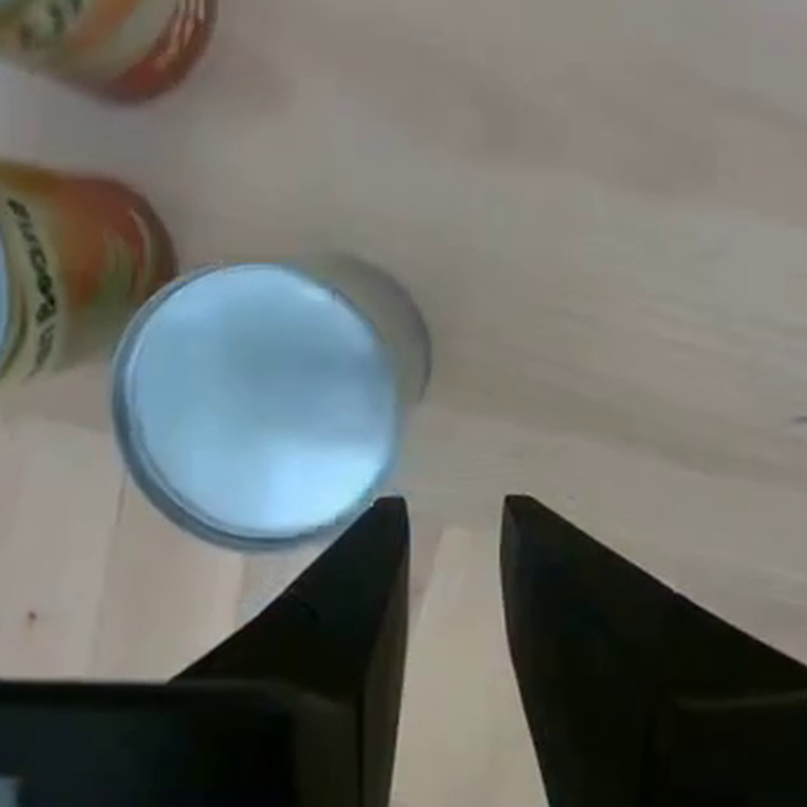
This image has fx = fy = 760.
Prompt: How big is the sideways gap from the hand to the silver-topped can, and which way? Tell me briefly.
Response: 3.8cm left.

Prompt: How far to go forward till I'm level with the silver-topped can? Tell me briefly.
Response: 6.7cm forward.

